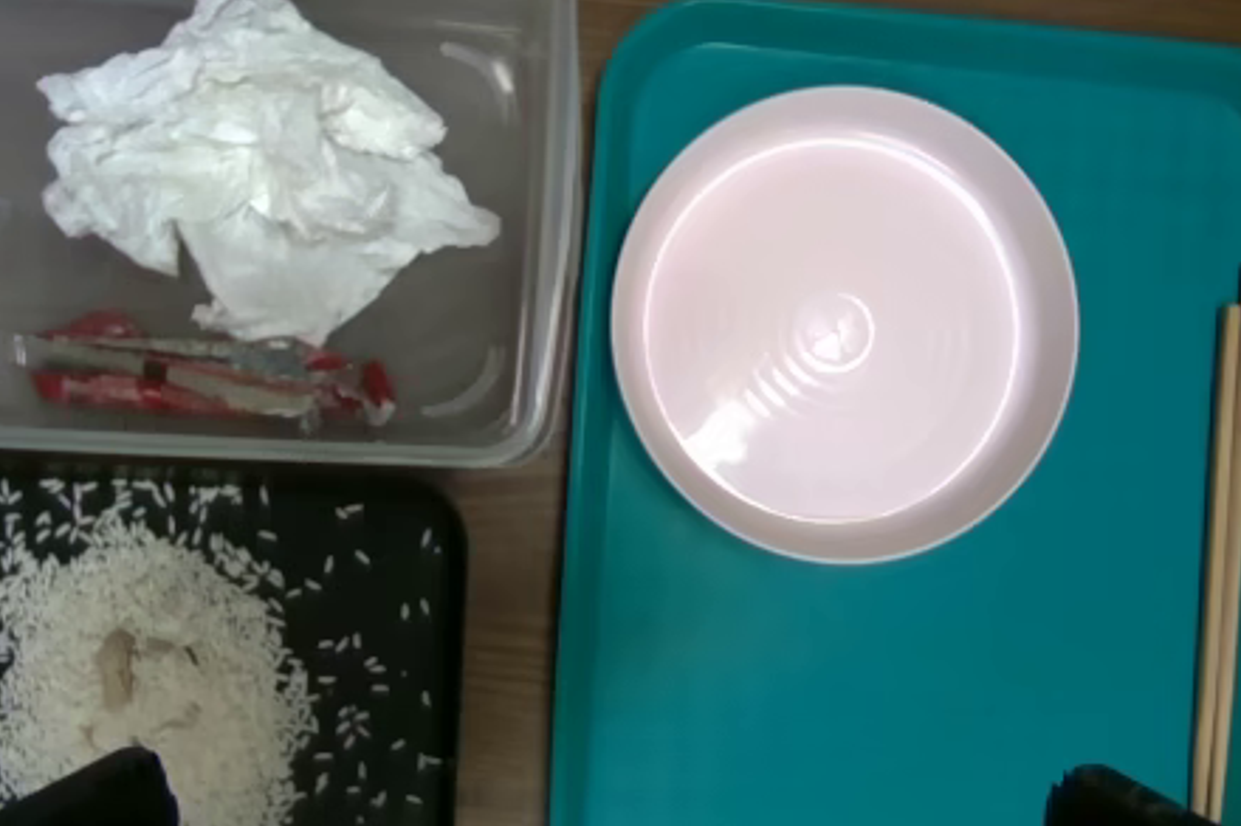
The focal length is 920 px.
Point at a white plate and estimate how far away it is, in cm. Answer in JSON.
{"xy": [847, 283], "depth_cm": 37.7}
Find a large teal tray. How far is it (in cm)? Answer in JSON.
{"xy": [827, 720], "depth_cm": 38.2}
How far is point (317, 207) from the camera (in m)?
0.33
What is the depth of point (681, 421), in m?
0.37
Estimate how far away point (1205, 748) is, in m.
0.39
